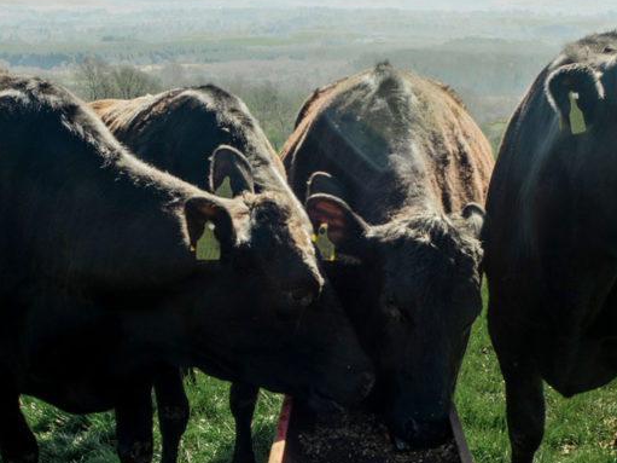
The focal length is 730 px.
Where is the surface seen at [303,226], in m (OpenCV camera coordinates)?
(-0.02, -0.02, 3.74)

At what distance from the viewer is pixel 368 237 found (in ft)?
13.5

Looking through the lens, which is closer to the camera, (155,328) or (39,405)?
(155,328)

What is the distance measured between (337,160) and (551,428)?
108 inches

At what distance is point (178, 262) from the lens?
3.57m

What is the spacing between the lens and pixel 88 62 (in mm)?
39351

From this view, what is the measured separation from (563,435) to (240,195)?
3.38m

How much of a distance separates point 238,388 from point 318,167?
173 centimetres

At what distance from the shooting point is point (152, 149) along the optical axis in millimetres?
4973

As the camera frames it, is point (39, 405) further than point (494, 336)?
Yes

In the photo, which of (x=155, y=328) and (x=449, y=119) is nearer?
(x=155, y=328)

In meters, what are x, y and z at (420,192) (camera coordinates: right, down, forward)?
(0.71, -0.24, 4.58)

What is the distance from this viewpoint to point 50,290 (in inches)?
151

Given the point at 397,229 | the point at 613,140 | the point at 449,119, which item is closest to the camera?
the point at 613,140

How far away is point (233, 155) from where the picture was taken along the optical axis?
14.0ft

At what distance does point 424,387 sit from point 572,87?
1669 mm

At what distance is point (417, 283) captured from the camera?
12.6 ft

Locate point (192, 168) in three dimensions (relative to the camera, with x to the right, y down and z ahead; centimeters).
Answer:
(-74, -40, 474)

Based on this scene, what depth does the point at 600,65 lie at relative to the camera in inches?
143

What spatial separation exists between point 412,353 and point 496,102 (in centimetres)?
3033

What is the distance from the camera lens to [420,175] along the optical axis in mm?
4793

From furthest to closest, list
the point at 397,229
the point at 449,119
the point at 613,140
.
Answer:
the point at 449,119, the point at 397,229, the point at 613,140

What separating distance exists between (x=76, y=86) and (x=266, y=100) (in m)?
13.0
